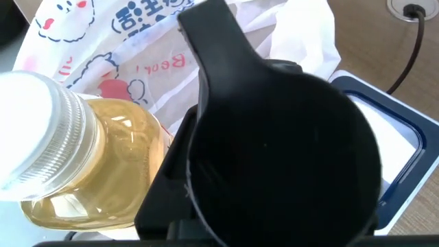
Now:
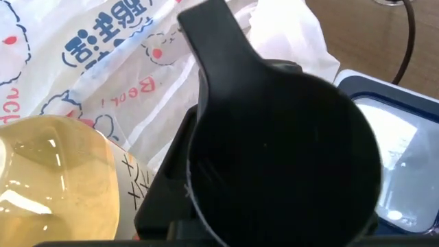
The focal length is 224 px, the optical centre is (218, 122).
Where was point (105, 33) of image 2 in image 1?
[149, 8]
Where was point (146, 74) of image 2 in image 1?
[179, 51]
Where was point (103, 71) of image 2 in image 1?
[142, 41]
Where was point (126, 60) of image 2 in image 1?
[164, 35]
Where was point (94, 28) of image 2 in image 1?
[141, 2]
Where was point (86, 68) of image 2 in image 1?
[128, 35]
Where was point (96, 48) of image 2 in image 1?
[140, 19]
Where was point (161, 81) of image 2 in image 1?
[191, 60]
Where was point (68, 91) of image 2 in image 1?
[110, 53]
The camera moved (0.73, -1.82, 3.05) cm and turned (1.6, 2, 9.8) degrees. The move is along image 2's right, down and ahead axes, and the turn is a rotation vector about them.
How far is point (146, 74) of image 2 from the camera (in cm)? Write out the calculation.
In image 1: (179, 51)
Lens distortion: small
Without the rotation = (179, 51) rotated by (-1.6, -2, -9.8) degrees = (160, 66)
Parallax in x = 160 - 146 = 14 px
Pixels from centre = 160 - 218 = -58 px
Depth = (focal length · move right - pixels from centre · move ahead) / parallax = (224 · 0.73 - (-58) · 3.05) / 14 = (163.52 - (-176.9)) / 14 = 340.42 / 14 = 24.3 cm
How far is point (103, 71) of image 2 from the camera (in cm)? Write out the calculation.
In image 1: (142, 41)
Lens distortion: small
Without the rotation = (142, 41) rotated by (-1.6, -2, -9.8) degrees = (122, 62)
Parallax in x = 122 - 103 = 19 px
Pixels from centre = 122 - 218 = -96 px
Depth = (focal length · move right - pixels from centre · move ahead) / parallax = (224 · 0.73 - (-96) · 3.05) / 19 = (163.52 - (-292.8)) / 19 = 456.32 / 19 = 24.0 cm
